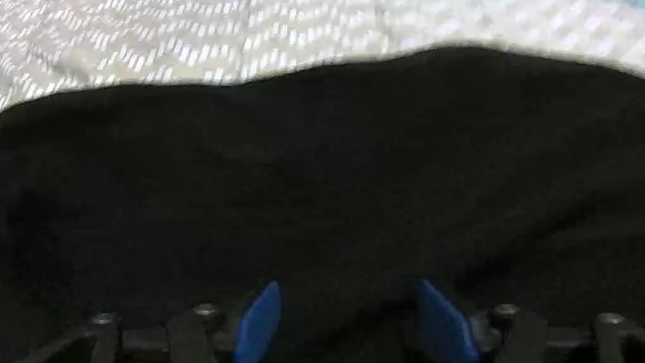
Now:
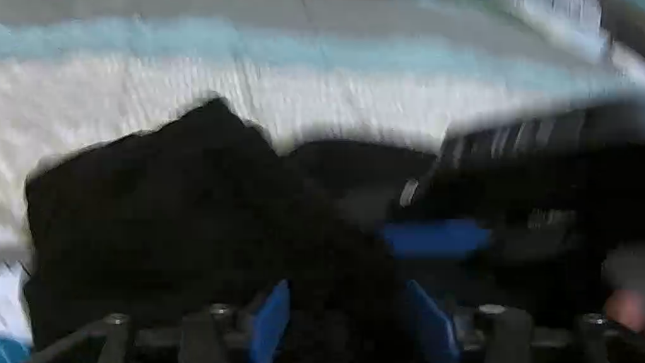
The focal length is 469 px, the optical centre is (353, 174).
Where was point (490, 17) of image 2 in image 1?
out of view
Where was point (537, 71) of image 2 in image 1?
out of view
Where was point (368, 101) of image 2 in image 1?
[504, 23]
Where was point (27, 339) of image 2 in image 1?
hidden
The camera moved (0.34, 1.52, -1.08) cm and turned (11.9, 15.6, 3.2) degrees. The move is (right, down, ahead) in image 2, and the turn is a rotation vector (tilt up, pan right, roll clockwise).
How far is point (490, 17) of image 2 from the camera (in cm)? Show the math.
Match in image 1: out of view, so can't triangulate
Depth ≈ 77.9 cm
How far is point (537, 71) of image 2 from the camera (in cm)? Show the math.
Match in image 1: out of view, so can't triangulate
Depth ≈ 63.2 cm
